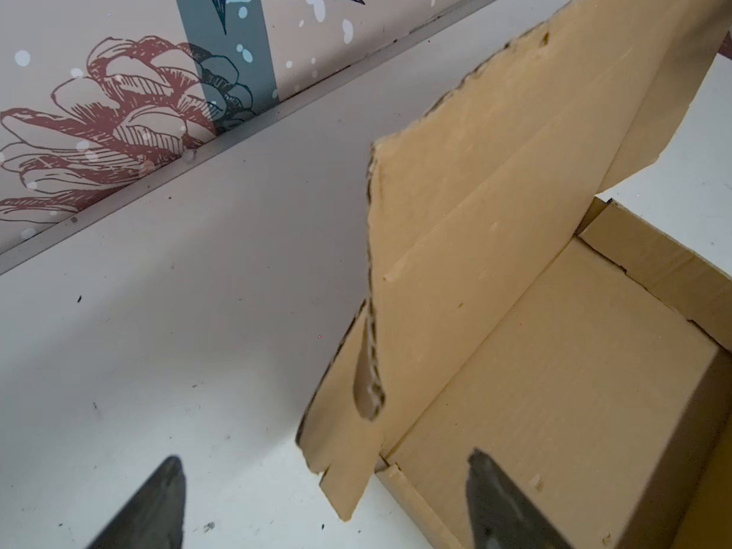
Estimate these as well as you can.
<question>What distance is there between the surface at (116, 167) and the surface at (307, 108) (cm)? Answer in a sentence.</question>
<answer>The vector from the surface at (116, 167) to the surface at (307, 108) has a length of 21.1 cm.</answer>
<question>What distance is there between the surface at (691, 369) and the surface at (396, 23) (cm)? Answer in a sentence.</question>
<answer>The vector from the surface at (691, 369) to the surface at (396, 23) has a length of 47.9 cm.</answer>
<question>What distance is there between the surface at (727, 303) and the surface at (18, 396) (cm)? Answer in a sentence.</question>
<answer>The vector from the surface at (727, 303) to the surface at (18, 396) has a length of 54.0 cm.</answer>
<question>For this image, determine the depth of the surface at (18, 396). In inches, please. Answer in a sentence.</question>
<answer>Relative to the camera, the surface at (18, 396) sits at a depth of 10.8 in.</answer>
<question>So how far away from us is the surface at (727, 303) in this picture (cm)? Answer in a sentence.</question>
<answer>The surface at (727, 303) lies at roughly 34.3 cm from the camera.</answer>
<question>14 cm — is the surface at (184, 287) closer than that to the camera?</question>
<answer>no</answer>
